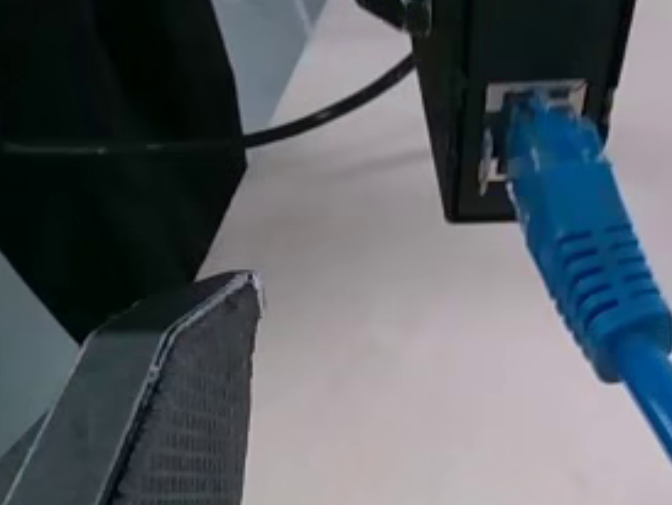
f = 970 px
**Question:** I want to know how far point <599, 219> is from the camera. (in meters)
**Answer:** Approximately 0.101 m.

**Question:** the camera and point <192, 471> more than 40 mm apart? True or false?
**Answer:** true

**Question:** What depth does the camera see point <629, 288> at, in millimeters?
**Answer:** I'd estimate 93 mm.

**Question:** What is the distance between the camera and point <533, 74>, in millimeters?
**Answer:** 118 mm from the camera.

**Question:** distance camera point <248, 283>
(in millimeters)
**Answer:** 101 mm, roughly.

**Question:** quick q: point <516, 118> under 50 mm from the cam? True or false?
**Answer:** false

